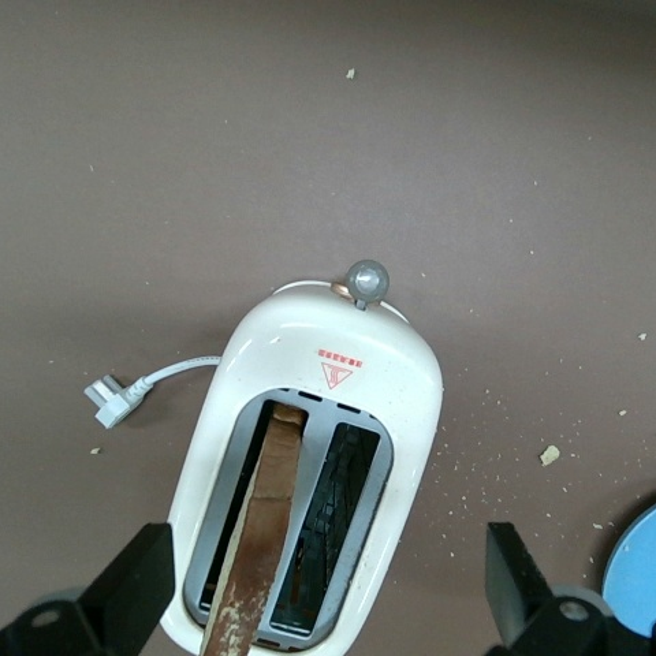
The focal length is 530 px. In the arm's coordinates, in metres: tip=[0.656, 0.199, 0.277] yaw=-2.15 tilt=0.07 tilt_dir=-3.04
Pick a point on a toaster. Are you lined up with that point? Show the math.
Toaster: pixel (334, 369)
Spot straight below the gripper: (335, 416)
Error right in the picture ≈ 0.001 m
Error up in the picture ≈ 0.027 m
Picture right, in the arm's axes = (cos(yaw), sin(yaw)) = (cos(-2.15), sin(-2.15)) = (-0.547, -0.837)
Picture up, in the arm's axes = (-sin(yaw), cos(yaw)) = (0.837, -0.547)
Move = error right × picture right + error up × picture up = 0.001 × (-0.547, -0.837) + 0.027 × (0.837, -0.547) = (0.022, -0.016) m
Target = tip + move = (0.656, 0.199) + (0.022, -0.016) = (0.678, 0.183) m
Distance to move = √(0.022² + (-0.016)²) = 0.027 m
Lined up (within 0.02 m)? 0.027 ≥ 0.02, so no
